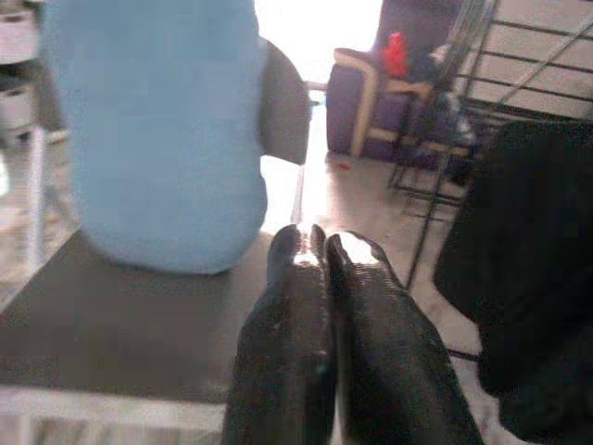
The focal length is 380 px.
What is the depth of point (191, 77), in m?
0.498
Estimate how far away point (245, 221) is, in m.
0.562
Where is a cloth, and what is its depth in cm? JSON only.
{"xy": [159, 78], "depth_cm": 49.7}
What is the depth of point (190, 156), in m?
0.524
